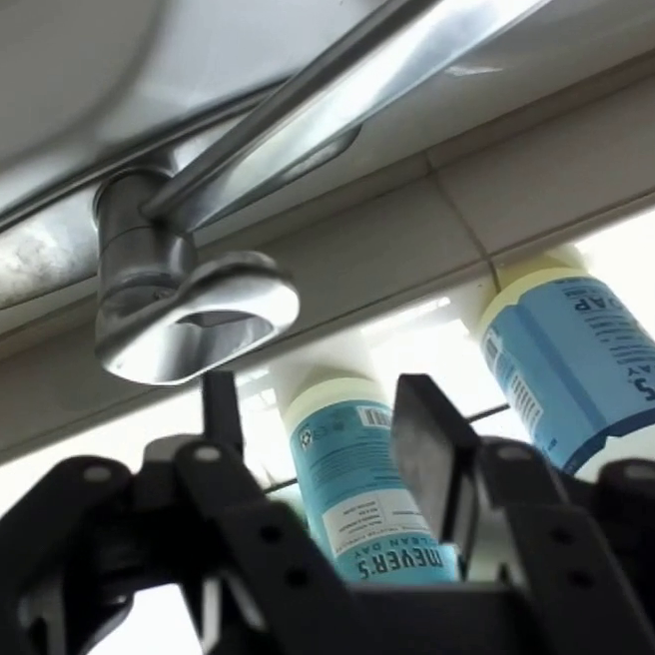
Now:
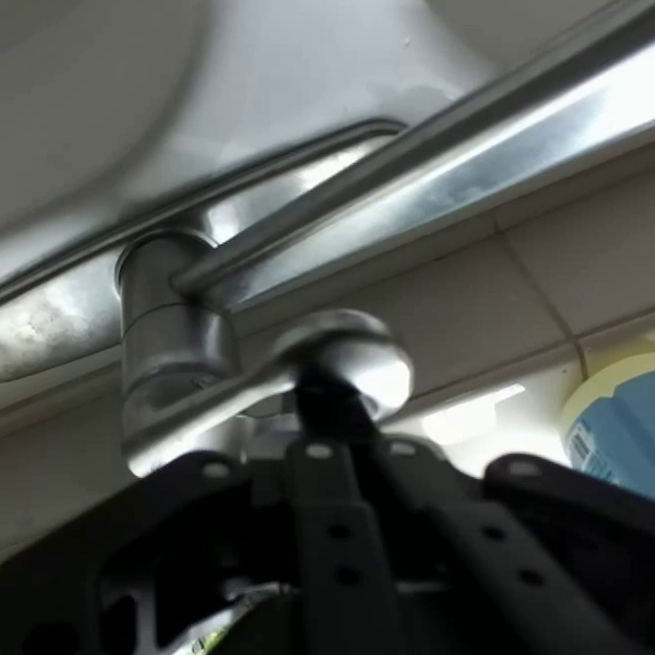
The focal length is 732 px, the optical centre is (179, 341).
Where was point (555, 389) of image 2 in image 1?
[473, 301]
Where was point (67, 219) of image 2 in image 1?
[49, 159]
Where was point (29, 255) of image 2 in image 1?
[15, 193]
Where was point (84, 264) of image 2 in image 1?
[65, 199]
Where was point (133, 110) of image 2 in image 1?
[105, 59]
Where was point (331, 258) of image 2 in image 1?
[268, 176]
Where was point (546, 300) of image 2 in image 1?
[467, 226]
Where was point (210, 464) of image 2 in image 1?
on the gripper
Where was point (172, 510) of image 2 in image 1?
on the gripper
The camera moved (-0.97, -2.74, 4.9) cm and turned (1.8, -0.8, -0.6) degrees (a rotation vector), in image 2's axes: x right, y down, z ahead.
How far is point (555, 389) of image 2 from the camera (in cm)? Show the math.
In image 1: (473, 301)
Lens distortion: small
Corrected for the turn = (473, 301) rotated by (-1.8, 0.8, 0.6) degrees = (485, 327)
Shift in x = 485 − 555 = -70 px
Pixels from centre = 485 − 179 = 306 px
Depth = (focal length × move right − pixels from centre × move ahead) / shift = (732 × (-0.97) − 306 × 4.9) / (-70) = (-710.04 − 1499.4) / (-70) = -2209.44 / (-70) = 31.6 cm
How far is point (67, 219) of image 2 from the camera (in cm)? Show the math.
In image 1: (49, 159)
Lens distortion: small
Corrected for the turn = (49, 159) rotated by (-1.8, 0.8, 0.6) degrees = (62, 182)
Shift in y = 182 − 219 = -37 px
Pixels from centre = 182 − 341 = -159 px
Depth = (focal length × move down − pixels from centre × move ahead) / shift = (732 × (-2.74) − (-159) × 4.9) / (-37) = (-2005.68 − (-779.1)) / (-37) = -1226.58 / (-37) = 33.2 cm
